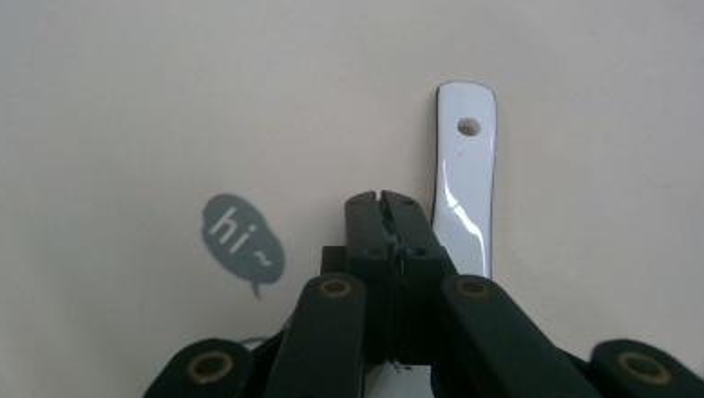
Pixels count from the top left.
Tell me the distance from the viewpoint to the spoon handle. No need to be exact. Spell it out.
twelve centimetres
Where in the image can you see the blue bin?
not found
